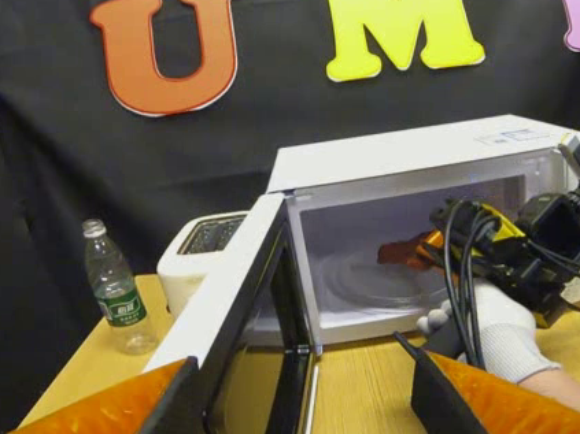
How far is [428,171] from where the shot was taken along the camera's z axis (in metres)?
0.411

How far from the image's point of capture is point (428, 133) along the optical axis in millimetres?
598

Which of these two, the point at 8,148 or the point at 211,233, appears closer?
the point at 211,233

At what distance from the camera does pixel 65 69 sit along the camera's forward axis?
28.02 inches

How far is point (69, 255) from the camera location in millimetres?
816

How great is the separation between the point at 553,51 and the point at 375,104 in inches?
17.00

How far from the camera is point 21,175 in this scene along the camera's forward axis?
741mm

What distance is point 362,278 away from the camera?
1.893ft

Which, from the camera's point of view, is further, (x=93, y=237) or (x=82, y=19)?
(x=82, y=19)

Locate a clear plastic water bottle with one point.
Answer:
(114,296)

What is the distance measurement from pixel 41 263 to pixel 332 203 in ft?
2.165

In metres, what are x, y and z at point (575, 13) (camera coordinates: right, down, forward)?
(0.635, -0.501, 0.719)

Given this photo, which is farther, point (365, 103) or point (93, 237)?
point (365, 103)

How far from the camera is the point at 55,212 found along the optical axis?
0.789 m

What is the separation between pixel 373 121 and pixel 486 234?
55.3 centimetres

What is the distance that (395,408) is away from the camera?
0.386 metres

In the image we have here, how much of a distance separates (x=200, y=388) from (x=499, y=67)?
0.883 metres

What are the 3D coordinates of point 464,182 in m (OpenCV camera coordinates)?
(0.176, -0.037, 0.416)
